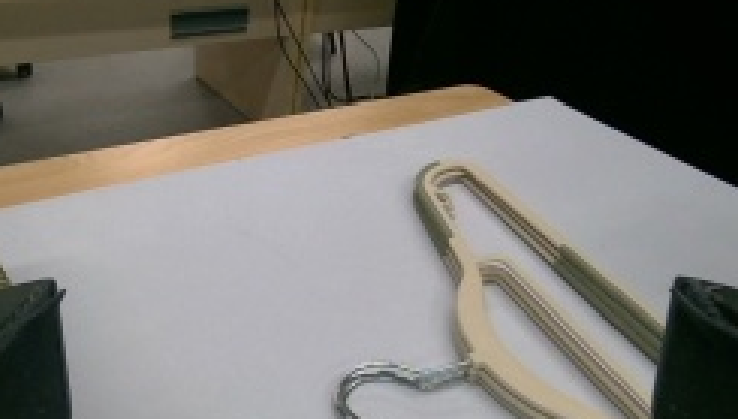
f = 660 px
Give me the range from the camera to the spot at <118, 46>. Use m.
1.477 m
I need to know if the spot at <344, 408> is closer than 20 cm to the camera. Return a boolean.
false
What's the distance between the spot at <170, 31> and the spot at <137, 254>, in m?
1.272 m
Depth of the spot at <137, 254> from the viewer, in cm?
39.6 cm
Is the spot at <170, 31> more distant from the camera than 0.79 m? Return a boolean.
true
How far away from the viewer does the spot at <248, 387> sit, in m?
0.321 m
